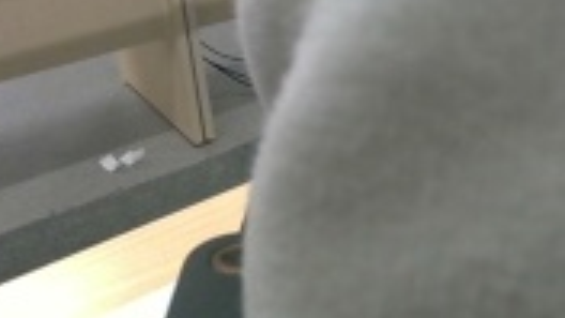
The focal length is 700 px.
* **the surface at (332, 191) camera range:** 6 cm
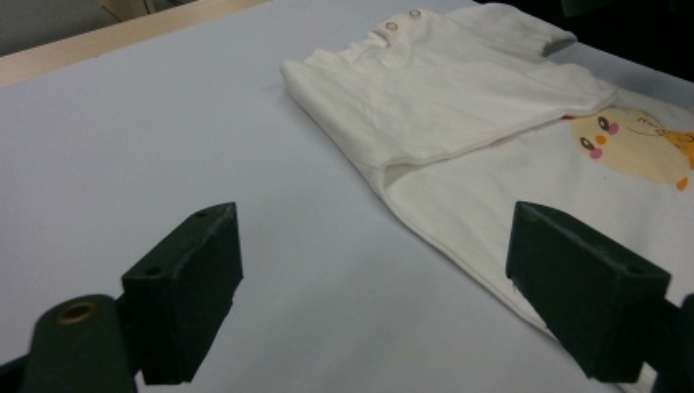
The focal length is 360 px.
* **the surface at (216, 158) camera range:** 25 cm
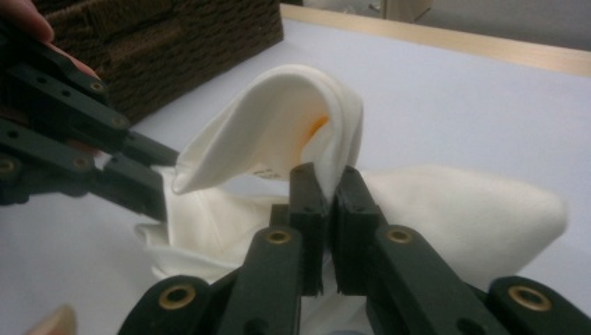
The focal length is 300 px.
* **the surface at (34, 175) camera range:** 12 cm
